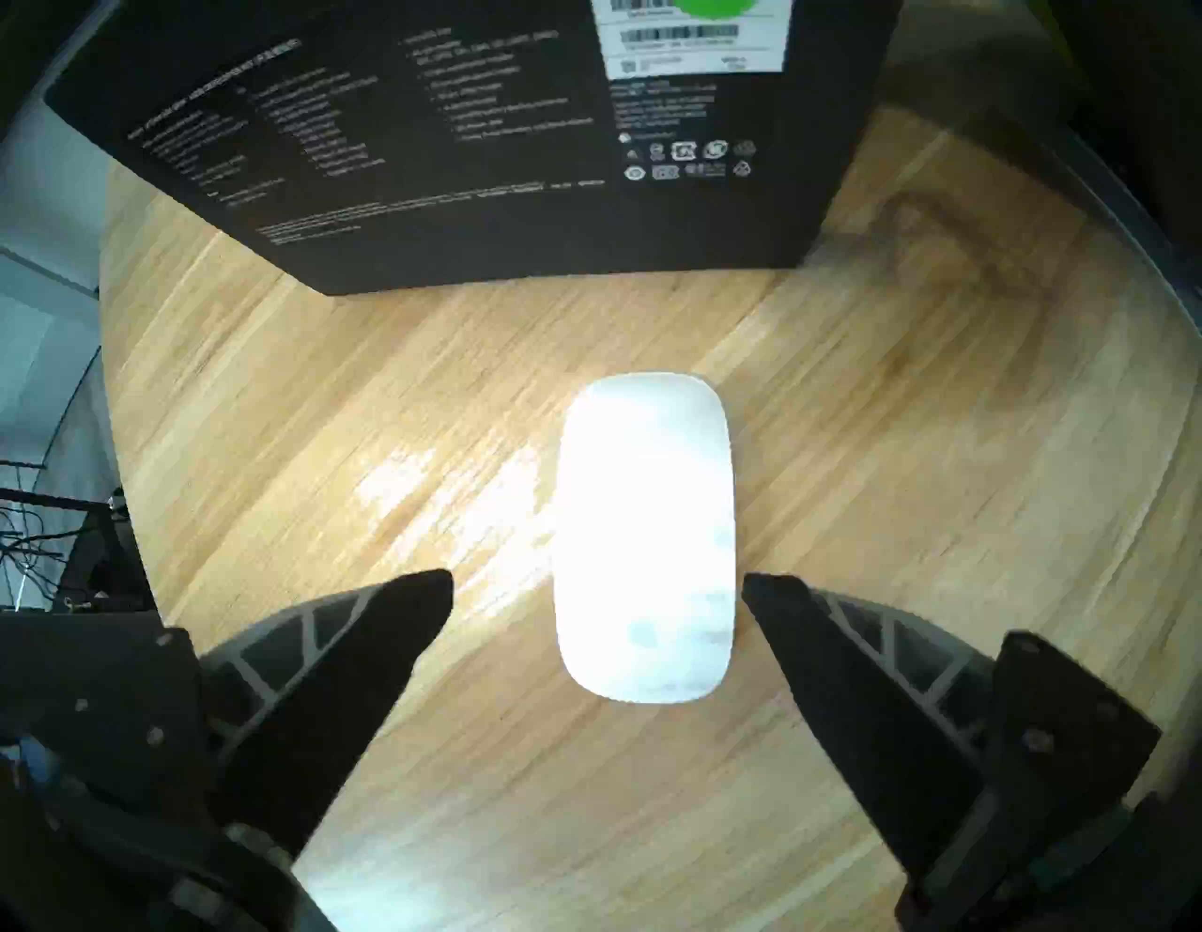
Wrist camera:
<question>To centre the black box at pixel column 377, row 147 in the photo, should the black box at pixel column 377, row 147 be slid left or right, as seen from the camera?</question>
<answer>Right.</answer>
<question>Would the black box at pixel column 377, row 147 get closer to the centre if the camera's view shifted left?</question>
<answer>Yes.</answer>
